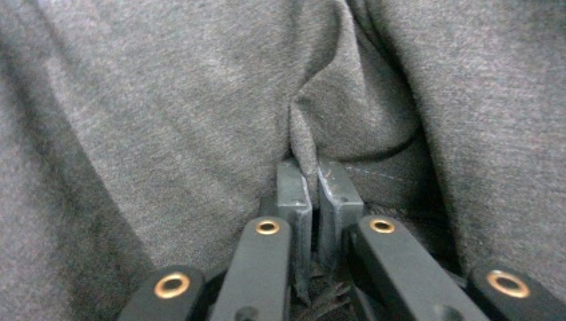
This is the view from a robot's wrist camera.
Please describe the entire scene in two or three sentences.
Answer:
Grey, slightly mottled fabric fills most of the view and falls in loose folds. At the bottom, a dark gripper with brass-coloured rings at its joints reaches inward, and its two finger pads hold a gathered fold of the material.
Is the gap between the camera and point (x=515, y=233) smaller than 20 cm? (yes/no)
Answer:
Yes.
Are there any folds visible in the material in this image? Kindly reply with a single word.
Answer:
Yes
Let me know whether point (x=353, y=170) is farther from the camera than 16 cm. (yes/no)
Answer:
No.
How far from the camera would you say point (x=147, y=63) is in cm? Just the number.
Answer:
9.4
Depth to the cloth at pixel (x=167, y=121), please. Measure in cm. Just the number.
Answer:
9.5
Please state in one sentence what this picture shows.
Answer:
The picture shows the dark jaws of a gripper pinching a fold of grey fabric.
